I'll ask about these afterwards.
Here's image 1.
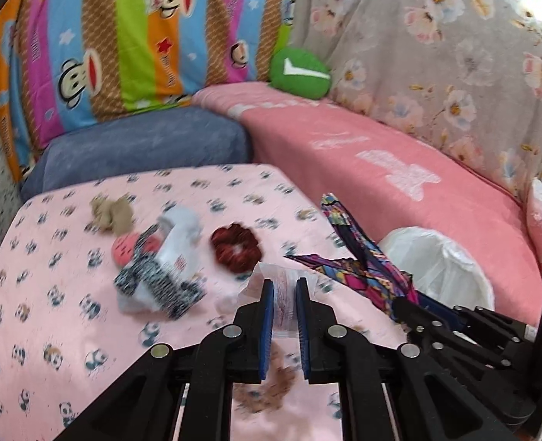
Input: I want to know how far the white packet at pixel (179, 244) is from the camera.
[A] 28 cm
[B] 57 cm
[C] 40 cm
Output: [A]
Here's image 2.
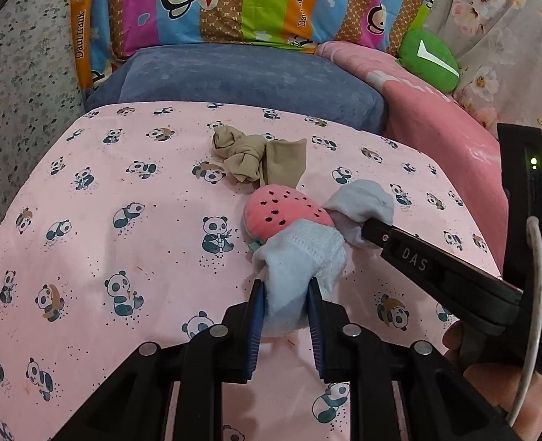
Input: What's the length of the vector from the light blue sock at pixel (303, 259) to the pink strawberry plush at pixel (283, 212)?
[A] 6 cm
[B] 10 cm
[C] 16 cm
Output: [A]
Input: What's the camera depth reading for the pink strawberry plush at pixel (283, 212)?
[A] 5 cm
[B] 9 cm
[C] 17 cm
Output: [C]
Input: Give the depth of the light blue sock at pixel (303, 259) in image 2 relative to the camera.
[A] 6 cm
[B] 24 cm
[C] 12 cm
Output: [C]
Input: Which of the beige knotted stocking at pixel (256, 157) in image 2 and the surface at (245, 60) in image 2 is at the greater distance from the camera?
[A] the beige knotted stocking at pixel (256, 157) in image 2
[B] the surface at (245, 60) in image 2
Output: [B]
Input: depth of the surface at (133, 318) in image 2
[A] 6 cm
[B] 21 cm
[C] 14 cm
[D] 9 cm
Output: [C]
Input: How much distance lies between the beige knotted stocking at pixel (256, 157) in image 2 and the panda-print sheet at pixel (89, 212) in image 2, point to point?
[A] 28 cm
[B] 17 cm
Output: [B]
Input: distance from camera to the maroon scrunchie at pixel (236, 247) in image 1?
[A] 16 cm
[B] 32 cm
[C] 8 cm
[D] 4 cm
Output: [B]
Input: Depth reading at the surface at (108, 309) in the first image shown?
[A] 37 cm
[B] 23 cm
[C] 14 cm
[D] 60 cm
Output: [B]
